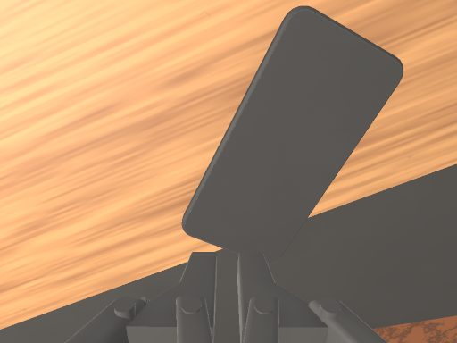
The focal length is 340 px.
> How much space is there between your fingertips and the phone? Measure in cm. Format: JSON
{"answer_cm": 11.0}
